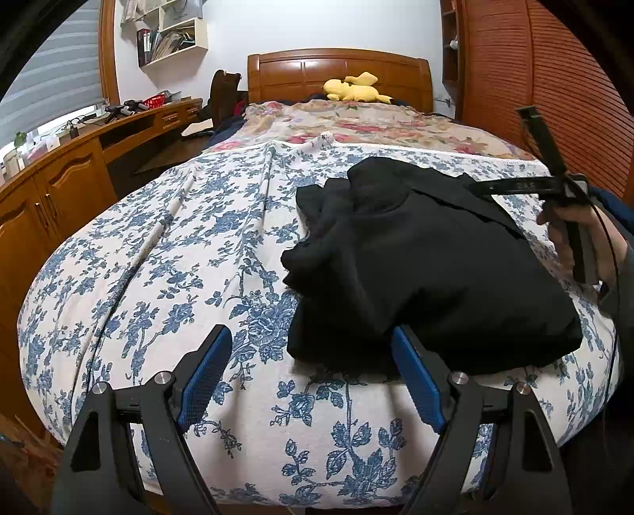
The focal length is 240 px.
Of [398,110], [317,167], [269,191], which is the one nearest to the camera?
[269,191]

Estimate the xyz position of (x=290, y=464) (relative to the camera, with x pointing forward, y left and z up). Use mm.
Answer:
(93, 11, -95)

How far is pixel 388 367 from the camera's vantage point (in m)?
0.13

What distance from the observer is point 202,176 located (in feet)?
1.49

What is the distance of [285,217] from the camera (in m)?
0.31

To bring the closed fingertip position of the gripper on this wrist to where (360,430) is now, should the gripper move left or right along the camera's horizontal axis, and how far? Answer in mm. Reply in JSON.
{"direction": "right", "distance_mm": 25}

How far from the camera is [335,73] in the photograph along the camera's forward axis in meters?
1.29

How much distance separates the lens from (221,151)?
64.9 centimetres

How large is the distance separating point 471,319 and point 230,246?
0.23m

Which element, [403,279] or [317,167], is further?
[317,167]

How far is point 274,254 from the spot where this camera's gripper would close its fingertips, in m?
0.13

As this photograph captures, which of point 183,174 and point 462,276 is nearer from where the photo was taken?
point 462,276

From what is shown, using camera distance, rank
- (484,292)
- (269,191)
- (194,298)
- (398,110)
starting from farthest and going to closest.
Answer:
(398,110) → (269,191) → (194,298) → (484,292)

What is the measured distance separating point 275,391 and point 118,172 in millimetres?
1218

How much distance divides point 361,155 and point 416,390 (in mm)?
536

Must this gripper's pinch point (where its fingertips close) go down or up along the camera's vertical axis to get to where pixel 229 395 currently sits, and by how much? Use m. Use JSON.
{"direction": "down", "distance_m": 0.033}

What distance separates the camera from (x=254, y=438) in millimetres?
101

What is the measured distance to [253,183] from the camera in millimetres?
395

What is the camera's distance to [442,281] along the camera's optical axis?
0.372ft

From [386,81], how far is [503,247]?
5.958 ft

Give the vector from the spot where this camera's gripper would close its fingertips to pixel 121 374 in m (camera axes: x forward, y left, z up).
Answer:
(0.000, 0.143, -0.043)

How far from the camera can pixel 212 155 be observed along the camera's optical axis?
580 mm

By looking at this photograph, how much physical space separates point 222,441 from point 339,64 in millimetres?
1911

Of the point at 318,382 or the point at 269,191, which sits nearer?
the point at 318,382

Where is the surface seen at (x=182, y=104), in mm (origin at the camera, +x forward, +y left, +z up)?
(1184, 854, 1087)

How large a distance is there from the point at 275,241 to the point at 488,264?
210 millimetres

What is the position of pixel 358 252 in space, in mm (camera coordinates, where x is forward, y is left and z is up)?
(127, -24, 9)
